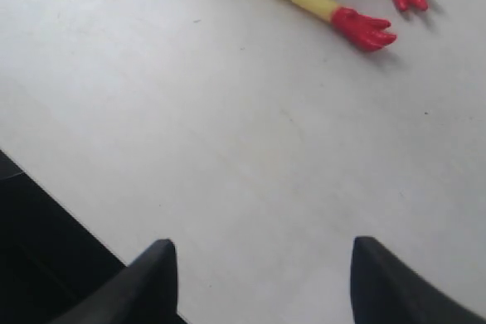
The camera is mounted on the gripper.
Would lining up on the small chicken mean heading right? Answer yes or no.
yes
Depth estimate for the small chicken, please. Roughly is fine.
0.29 m
How much should the hand move up or down, in its own frame, to line up with the small chicken? Roughly is fine.
0.06 m up
